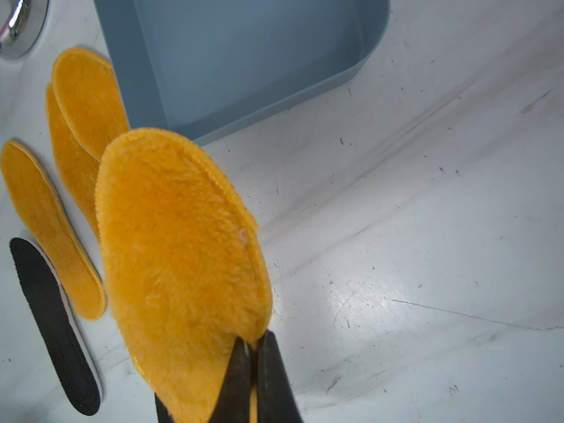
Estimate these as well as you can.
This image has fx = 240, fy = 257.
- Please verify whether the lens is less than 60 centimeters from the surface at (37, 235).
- Yes.
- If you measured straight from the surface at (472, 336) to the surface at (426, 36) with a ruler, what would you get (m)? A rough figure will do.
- Around 0.19 meters, point to point.
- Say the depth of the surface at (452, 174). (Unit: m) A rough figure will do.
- Maybe 0.17 meters.
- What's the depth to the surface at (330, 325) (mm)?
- About 200 millimeters from the camera.
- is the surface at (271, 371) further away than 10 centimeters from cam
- No.
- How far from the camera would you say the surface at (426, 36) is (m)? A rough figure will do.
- 0.16 meters from the camera.
